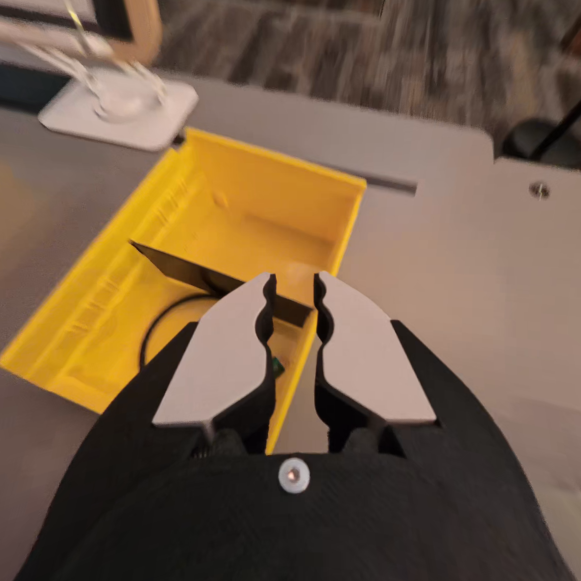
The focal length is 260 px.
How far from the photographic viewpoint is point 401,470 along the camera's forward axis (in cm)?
5.0

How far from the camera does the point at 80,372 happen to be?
0.265 meters

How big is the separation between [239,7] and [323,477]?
3.083m

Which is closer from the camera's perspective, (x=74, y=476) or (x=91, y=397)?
(x=74, y=476)

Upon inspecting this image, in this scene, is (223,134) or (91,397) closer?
(91,397)

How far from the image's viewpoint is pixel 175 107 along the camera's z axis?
47.5 centimetres

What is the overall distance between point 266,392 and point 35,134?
2.056 ft

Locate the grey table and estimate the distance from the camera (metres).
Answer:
[461,282], 0.343 metres

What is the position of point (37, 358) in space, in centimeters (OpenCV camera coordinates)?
(-20.9, 5.7, 22.7)

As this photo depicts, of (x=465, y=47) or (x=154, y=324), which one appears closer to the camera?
(x=154, y=324)

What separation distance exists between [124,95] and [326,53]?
197.7 cm

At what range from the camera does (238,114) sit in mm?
474

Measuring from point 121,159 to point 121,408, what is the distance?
487 millimetres

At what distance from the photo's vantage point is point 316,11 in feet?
6.846

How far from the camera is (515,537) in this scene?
0.144ft

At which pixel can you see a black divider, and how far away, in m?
(187,269), 0.284 m

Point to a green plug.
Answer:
(277,364)

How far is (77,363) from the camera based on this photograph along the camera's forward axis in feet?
0.850

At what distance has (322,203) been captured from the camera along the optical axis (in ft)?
1.044

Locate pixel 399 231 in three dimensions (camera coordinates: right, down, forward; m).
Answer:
(0.158, -0.084, 0.375)
